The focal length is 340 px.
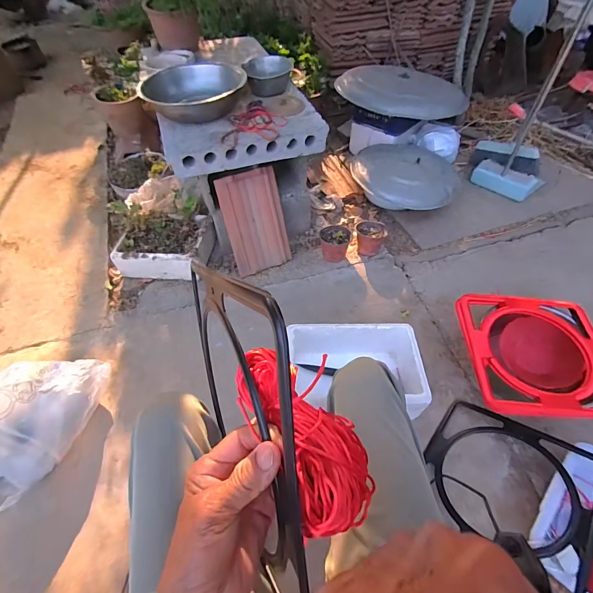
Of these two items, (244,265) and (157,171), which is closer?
(244,265)

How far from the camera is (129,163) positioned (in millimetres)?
1609

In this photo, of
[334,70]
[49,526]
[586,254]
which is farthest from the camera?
[334,70]

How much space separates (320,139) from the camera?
3.538 ft

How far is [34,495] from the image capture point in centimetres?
76.5

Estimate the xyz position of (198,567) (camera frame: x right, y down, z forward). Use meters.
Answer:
(-0.059, 0.162, 0.204)

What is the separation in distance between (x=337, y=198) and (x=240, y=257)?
623mm

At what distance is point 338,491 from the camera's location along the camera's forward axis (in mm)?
223

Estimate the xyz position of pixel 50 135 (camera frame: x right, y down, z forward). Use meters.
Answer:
(-1.337, -0.876, 1.850)

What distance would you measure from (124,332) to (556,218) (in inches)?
68.82

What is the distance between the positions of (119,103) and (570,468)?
7.123 ft

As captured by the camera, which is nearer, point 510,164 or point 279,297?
point 279,297

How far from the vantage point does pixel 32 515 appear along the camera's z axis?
2.461 feet

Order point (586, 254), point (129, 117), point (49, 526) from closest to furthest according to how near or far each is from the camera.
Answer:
point (49, 526), point (586, 254), point (129, 117)

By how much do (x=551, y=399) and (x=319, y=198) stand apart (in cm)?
111.6

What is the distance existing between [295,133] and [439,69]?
6.423ft

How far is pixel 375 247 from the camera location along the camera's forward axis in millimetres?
1287

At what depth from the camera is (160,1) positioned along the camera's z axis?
4.365 ft

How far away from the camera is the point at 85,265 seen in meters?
1.273

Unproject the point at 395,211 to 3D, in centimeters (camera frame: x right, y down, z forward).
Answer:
(43.9, -37.6, 151.2)

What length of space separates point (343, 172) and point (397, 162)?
1.044ft

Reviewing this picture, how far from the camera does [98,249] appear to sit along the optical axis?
4.349ft

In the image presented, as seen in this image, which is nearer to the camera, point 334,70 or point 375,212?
point 375,212
